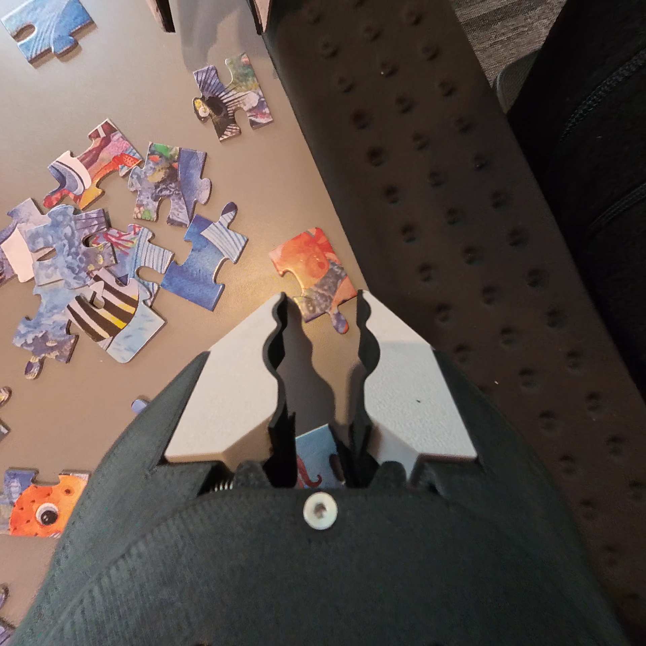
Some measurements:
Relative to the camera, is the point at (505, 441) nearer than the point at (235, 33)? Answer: yes
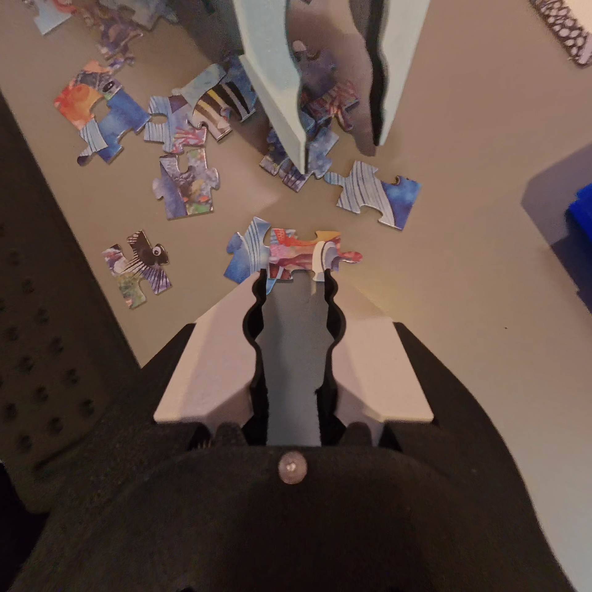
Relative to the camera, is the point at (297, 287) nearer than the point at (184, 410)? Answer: no
